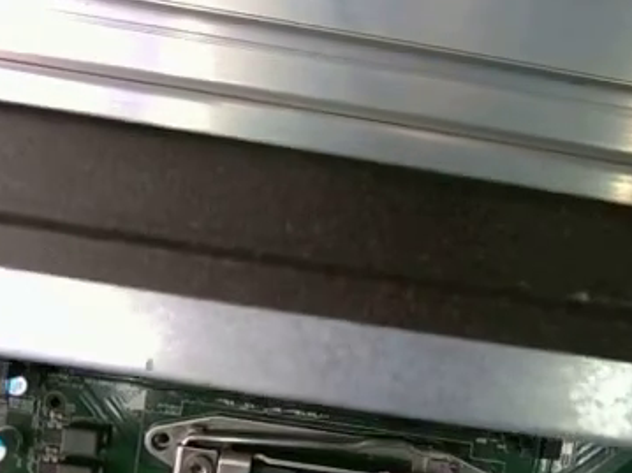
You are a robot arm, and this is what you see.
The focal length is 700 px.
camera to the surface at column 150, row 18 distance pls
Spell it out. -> twenty-two centimetres
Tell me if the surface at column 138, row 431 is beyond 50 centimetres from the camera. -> no
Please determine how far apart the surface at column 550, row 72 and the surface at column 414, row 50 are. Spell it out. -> four centimetres
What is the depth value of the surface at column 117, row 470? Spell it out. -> twenty centimetres
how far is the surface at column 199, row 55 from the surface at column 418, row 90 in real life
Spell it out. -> seven centimetres
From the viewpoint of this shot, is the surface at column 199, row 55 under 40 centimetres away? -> yes
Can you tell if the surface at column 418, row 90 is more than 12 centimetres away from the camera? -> yes
